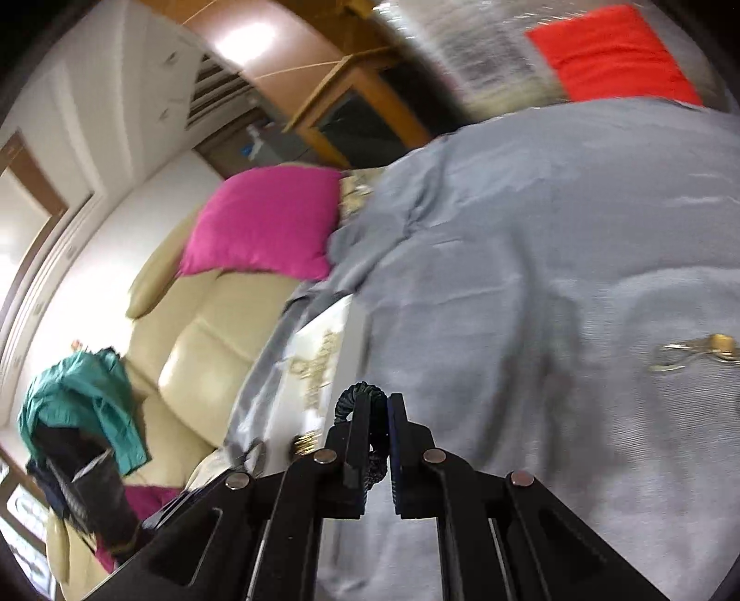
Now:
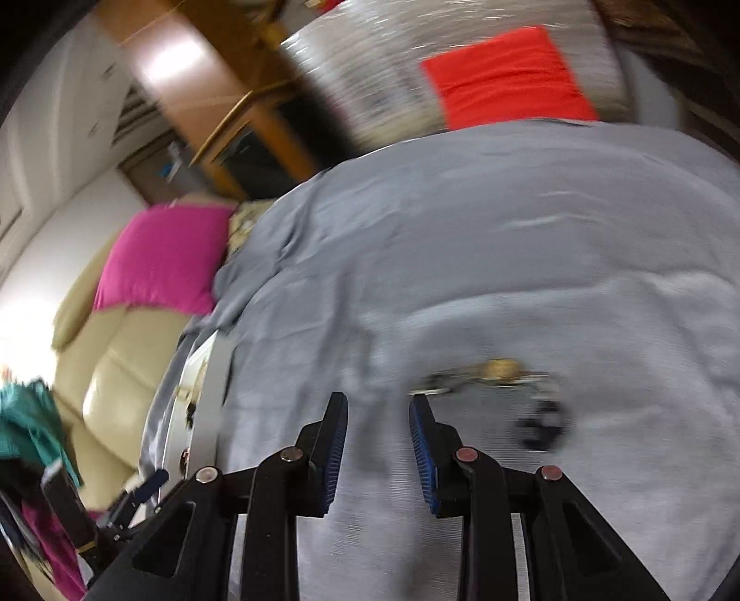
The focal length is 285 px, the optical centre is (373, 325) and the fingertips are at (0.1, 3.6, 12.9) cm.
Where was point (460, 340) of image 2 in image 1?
[676, 313]
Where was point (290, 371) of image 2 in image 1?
[468, 342]
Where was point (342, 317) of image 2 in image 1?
[533, 281]
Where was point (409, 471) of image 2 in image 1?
[651, 461]
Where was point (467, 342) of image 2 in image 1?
[684, 315]
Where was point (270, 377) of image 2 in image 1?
[436, 350]
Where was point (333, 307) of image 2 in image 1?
[518, 269]
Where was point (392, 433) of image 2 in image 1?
[627, 418]
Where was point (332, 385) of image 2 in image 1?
[543, 359]
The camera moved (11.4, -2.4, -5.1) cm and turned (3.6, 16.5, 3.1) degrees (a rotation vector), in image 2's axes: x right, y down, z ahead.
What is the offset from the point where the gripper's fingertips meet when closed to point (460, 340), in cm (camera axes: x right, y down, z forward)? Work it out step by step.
In image 1: (676, 313)
Lens distortion: too large to triangulate
Estimated depth ~ 23.6 cm
Right of the camera ~ 7.4 cm
Down from the camera ~ 1.3 cm
From the fingertips = (right, down, depth) - fingertips = (7.4, 1.3, 23.6) - (0.1, 3.6, 12.9) = (7.3, -2.3, 10.7) cm
If I closed now, would that point be between the fingertips? no
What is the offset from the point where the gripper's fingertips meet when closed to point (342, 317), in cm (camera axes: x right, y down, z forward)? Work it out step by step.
In image 1: (533, 281)
Lens distortion: too large to triangulate
Estimated depth ~ 33.8 cm
Right of the camera = (x - centre x) * depth / focal length = (342 - 373) * 33.8 / 285 = -3.7 cm
Down from the camera = (y - centre y) * depth / focal length = (317 - 325) * 33.8 / 285 = -0.9 cm
From the fingertips = (right, down, depth) - fingertips = (-3.7, -0.9, 33.8) - (0.1, 3.6, 12.9) = (-3.8, -4.5, 20.9) cm
If I closed now, would that point be between the fingertips? no
